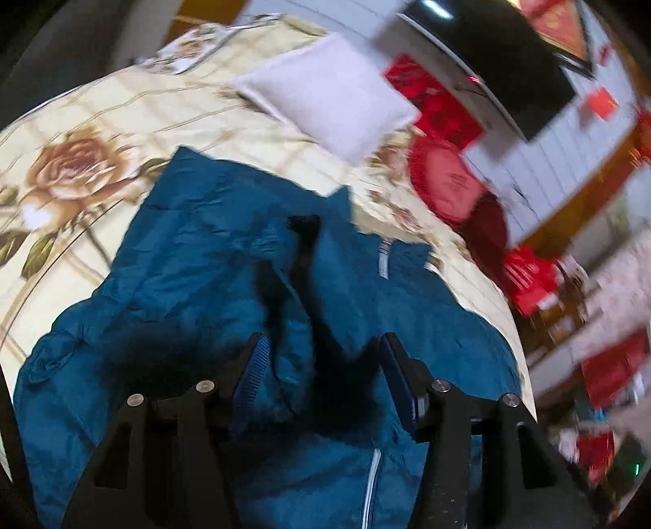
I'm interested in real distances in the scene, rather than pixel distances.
The Euclidean distance from point (486, 407) to point (229, 460) measures 144 millimeters.
In terms of distance to the camera, between point (348, 235) and point (201, 314) the larger belongs to point (348, 235).
Along the camera's viewing axis, point (486, 407) is 64 millimeters out.
The depth offset of point (197, 346) relative to point (494, 418) is 76 millimeters.
Relative to the camera, point (229, 460) sits at a depth of 114 millimeters.
The photo places point (427, 160) at a depth of 853 millimeters.
The estimated distance from point (201, 314) to point (494, 418) is 162 millimeters.
Between point (348, 235) and point (427, 160), the distance is 771 millimeters.
